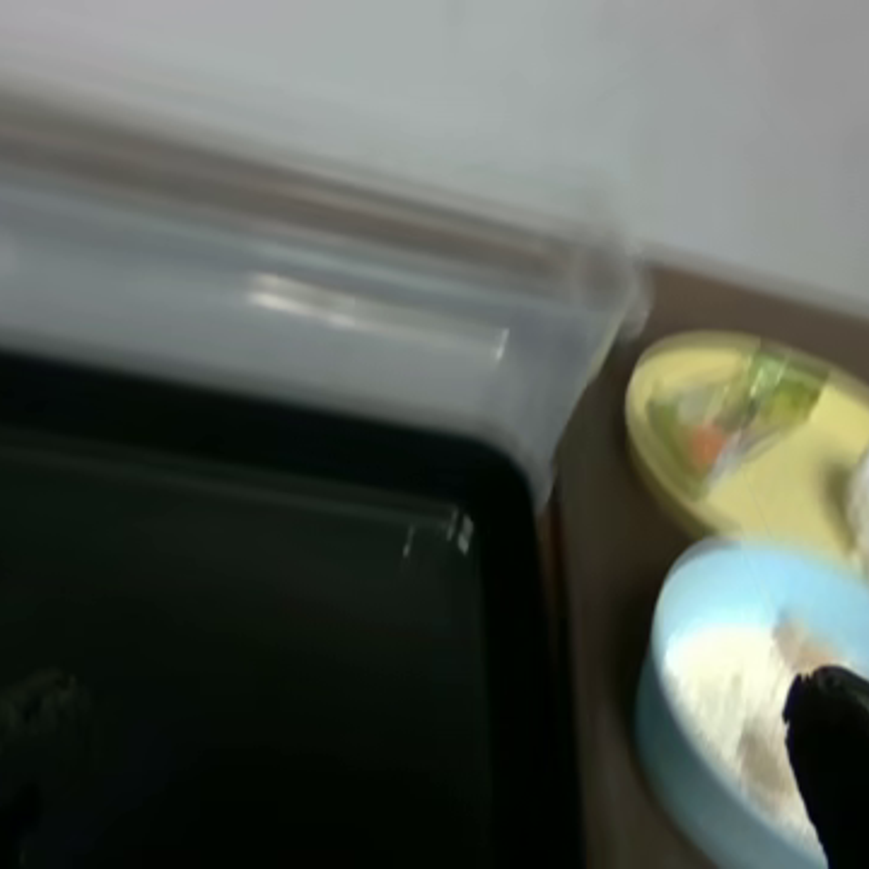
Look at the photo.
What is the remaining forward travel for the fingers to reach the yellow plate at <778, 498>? 26.6cm.
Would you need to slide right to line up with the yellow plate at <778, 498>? yep
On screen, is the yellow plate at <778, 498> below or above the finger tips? Above.
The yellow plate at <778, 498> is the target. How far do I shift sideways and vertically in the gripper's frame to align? 16.9cm right, 12.7cm down.
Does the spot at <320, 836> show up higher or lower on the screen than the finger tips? Lower.
